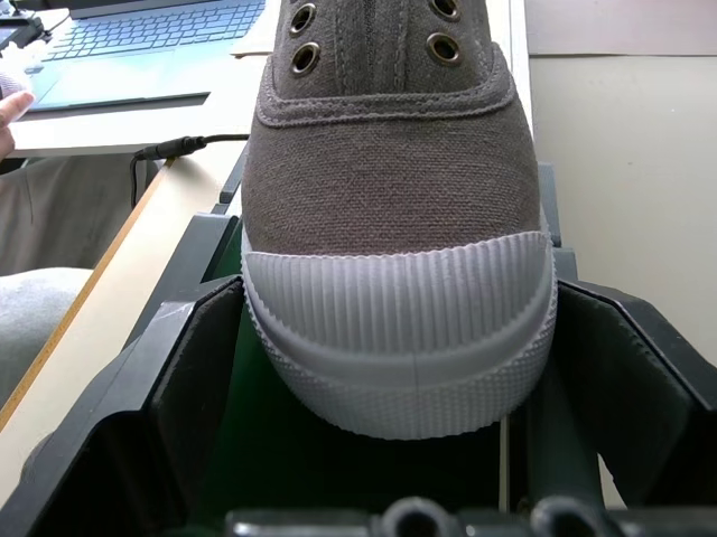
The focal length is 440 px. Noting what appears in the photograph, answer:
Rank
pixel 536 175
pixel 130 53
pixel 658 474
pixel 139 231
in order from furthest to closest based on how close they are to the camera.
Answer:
pixel 130 53, pixel 139 231, pixel 536 175, pixel 658 474

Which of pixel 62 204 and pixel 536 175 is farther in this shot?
pixel 62 204

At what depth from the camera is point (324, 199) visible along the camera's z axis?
0.076m

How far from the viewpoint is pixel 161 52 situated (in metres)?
0.472

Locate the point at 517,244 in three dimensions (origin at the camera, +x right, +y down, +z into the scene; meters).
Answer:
(0.026, -0.004, 0.072)

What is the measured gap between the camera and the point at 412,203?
0.238 ft

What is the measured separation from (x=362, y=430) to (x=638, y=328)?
0.049 meters

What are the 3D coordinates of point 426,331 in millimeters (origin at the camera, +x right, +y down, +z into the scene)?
(11, 10, 69)

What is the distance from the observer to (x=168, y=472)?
0.205 feet

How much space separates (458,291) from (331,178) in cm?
2.9

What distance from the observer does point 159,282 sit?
5.06 inches

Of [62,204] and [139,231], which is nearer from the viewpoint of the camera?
[139,231]

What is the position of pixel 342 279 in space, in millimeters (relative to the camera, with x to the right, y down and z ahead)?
(-2, 1, 71)

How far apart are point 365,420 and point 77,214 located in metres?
0.582

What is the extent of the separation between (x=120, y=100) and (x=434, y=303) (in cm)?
45.2

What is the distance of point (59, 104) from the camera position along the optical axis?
43.3 cm

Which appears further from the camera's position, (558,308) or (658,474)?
(558,308)

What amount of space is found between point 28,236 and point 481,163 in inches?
23.55

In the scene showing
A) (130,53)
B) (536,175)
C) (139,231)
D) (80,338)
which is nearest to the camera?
(536,175)

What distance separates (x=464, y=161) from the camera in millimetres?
75

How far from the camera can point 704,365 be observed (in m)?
0.062

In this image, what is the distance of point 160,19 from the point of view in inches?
20.55

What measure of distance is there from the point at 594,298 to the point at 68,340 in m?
0.214
